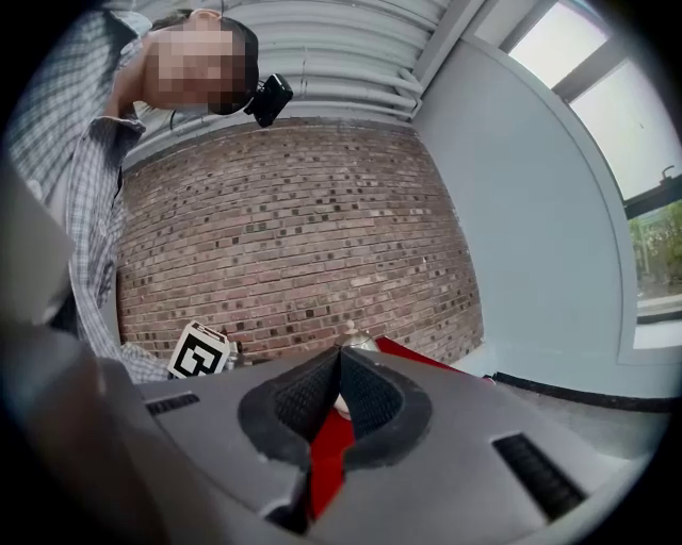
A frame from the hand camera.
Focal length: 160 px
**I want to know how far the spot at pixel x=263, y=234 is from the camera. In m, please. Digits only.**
0.832

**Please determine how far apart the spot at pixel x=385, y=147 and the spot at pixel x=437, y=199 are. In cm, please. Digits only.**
61.5

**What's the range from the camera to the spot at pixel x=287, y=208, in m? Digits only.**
0.882

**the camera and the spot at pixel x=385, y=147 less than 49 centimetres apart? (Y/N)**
N.

